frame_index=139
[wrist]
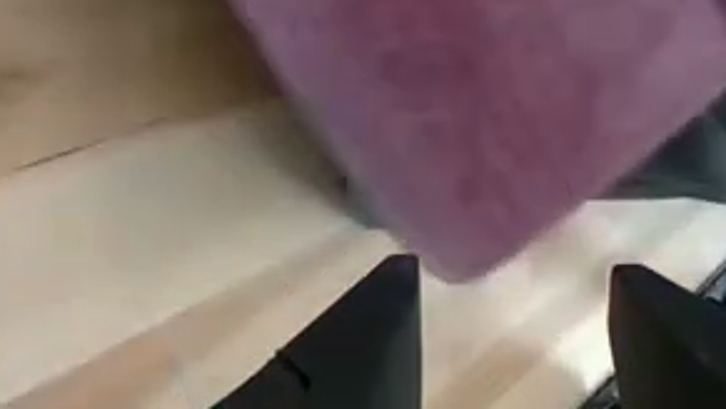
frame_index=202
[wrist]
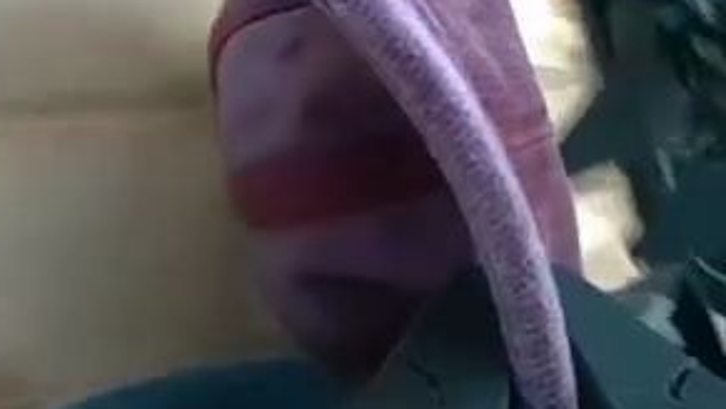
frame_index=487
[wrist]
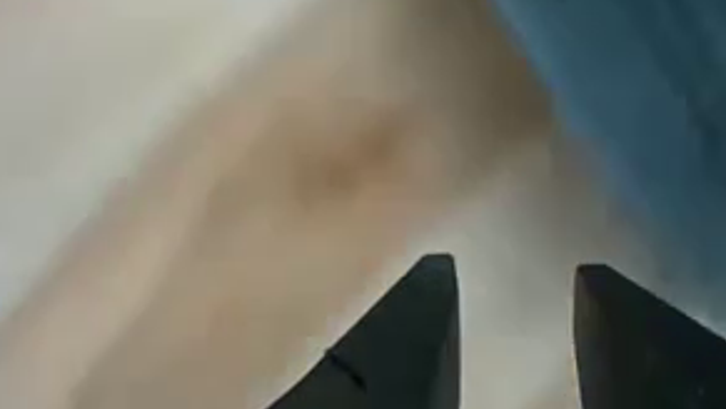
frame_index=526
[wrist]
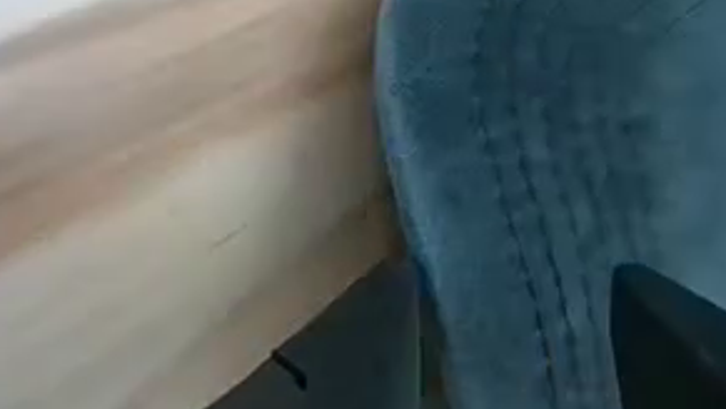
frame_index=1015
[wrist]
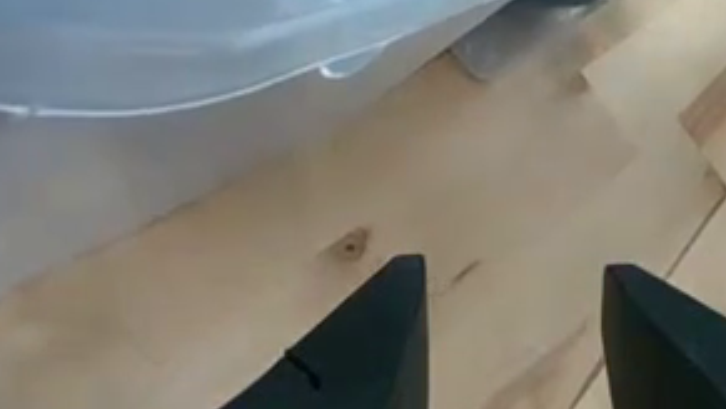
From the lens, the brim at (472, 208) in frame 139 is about 18.3 centimetres away.
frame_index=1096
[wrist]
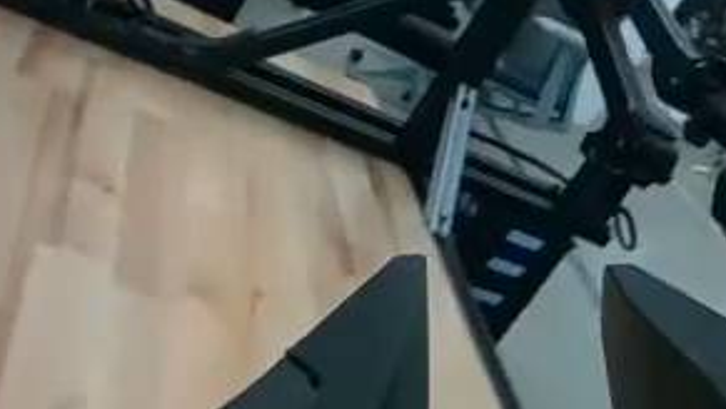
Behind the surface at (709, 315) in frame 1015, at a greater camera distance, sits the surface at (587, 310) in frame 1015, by 21.3 centimetres.
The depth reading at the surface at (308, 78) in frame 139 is 16.1 centimetres.
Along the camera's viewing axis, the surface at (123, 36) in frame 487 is 11.8 centimetres out.
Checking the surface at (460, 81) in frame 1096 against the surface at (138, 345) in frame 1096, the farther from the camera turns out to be the surface at (460, 81) in frame 1096.
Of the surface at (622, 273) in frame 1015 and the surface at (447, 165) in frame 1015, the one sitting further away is the surface at (447, 165) in frame 1015.
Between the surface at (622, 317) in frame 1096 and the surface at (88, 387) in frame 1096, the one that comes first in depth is the surface at (622, 317) in frame 1096.
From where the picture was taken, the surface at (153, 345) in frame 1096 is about 47.8 centimetres away.
